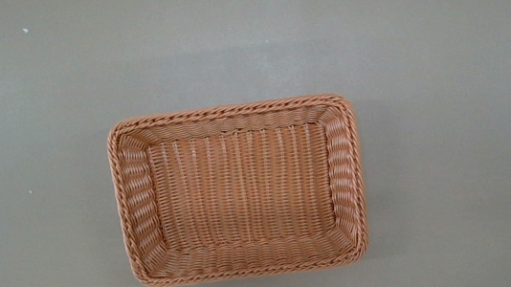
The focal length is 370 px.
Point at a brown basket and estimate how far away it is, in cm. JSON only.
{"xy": [244, 190], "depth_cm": 56.8}
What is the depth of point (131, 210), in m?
0.513
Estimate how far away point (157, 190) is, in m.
0.566
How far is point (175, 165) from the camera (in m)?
0.560
